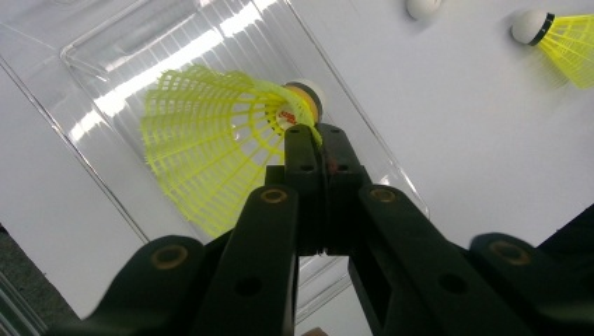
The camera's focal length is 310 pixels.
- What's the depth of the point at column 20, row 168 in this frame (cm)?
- I'd estimate 23.8 cm.
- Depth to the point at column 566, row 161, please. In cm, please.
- Approximately 29.6 cm.
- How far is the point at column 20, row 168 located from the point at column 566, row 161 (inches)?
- 19.2 in
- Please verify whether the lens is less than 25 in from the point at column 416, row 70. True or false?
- True.
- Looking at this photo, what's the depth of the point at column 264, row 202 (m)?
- 0.077 m, roughly.
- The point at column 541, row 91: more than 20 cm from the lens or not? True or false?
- True.
